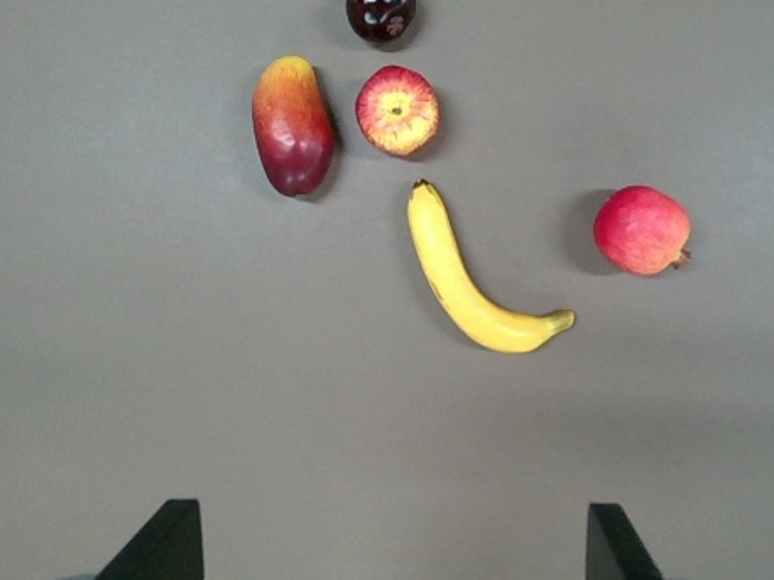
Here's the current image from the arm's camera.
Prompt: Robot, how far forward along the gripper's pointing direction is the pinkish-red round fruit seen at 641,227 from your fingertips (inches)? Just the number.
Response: 15.2

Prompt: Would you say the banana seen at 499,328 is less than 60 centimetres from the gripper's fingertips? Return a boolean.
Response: true

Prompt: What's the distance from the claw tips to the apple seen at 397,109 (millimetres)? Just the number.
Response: 441

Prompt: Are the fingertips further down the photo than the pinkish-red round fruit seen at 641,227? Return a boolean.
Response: true

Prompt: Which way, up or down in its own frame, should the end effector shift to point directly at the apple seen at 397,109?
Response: up

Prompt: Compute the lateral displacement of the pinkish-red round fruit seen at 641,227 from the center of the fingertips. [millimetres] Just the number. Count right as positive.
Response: 181

